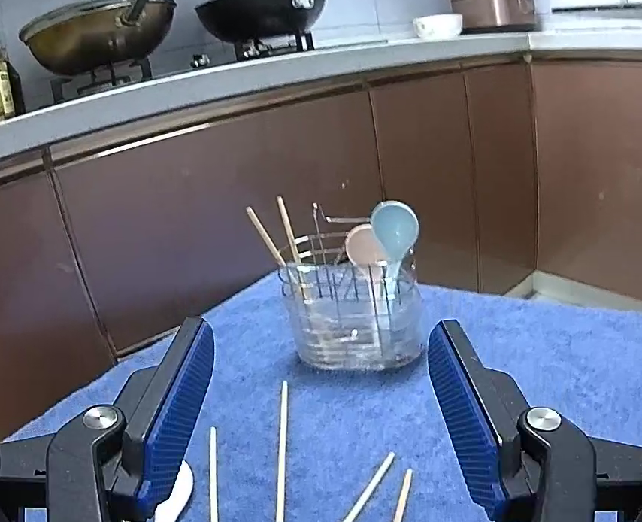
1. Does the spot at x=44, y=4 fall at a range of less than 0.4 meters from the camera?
No.
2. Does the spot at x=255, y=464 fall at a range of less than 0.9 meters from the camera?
Yes.
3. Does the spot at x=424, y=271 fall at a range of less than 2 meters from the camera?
Yes.
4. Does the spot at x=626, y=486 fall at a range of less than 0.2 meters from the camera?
Yes.
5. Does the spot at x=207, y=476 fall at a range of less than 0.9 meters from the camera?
Yes.
